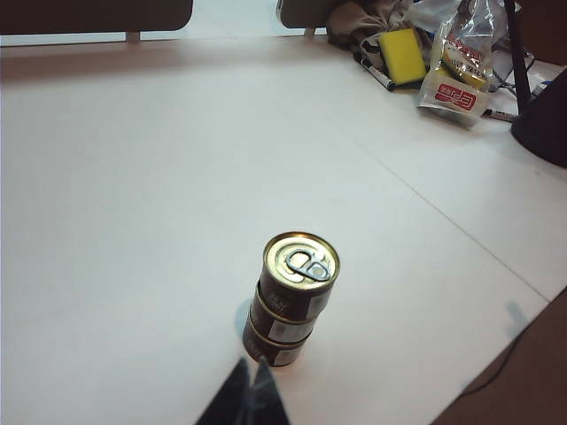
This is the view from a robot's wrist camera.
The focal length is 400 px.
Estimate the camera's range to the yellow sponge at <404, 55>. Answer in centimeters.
80.9 centimetres
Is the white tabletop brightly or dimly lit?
Brightly lit
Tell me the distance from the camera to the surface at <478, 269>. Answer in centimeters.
47.7 centimetres
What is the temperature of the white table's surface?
I can't tell the table's temperature from a photo.
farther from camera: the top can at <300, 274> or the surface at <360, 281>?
the surface at <360, 281>
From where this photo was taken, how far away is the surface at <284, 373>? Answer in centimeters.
32.8 centimetres
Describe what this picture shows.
Dark cans with a pull-tab lid on top are stacked on a white table, with a yellow block, a clear plastic bag and other clutter near the far edge.
